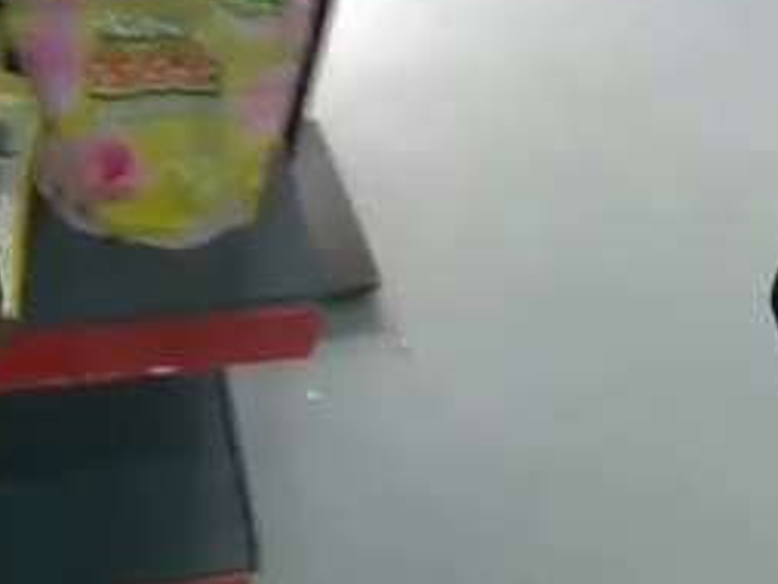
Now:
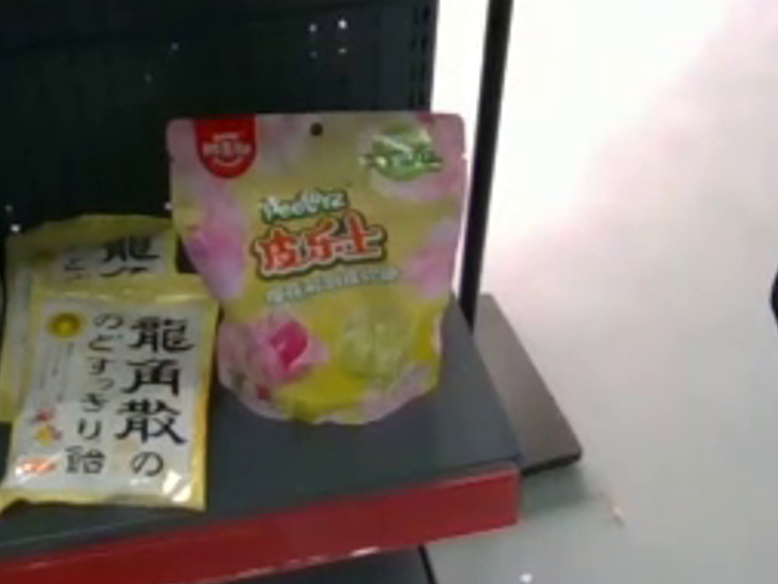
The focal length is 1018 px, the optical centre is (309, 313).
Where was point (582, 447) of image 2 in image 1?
[382, 278]
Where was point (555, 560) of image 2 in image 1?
[342, 382]
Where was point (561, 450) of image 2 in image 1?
[361, 279]
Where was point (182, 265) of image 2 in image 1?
[10, 67]
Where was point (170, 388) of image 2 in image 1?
out of view
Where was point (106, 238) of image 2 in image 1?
out of view
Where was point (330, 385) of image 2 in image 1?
[149, 209]
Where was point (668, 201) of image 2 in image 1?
[497, 50]
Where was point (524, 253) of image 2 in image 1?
[351, 83]
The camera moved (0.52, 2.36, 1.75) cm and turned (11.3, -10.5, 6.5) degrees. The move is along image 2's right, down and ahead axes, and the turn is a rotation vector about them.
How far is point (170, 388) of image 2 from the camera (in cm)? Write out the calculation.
Same point in image 1: out of view, so can't triangulate
Depth by eye ≈ 67.6 cm
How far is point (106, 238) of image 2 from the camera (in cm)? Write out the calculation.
Same point in image 1: out of view, so can't triangulate
Depth by eye ≈ 78.7 cm
